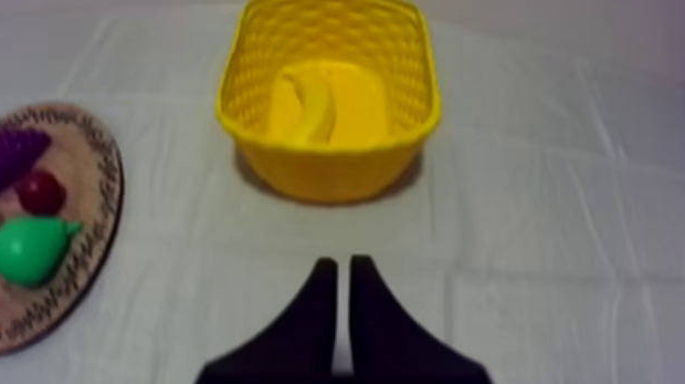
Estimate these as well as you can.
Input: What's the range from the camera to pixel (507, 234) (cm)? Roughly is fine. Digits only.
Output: 39
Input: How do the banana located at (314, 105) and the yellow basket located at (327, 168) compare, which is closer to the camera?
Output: yellow basket
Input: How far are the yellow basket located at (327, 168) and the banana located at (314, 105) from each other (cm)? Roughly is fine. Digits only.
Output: 14
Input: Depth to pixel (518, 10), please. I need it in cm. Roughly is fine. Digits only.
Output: 52
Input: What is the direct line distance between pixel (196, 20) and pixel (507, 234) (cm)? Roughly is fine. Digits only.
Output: 47
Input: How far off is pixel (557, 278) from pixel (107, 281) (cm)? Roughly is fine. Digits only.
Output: 41
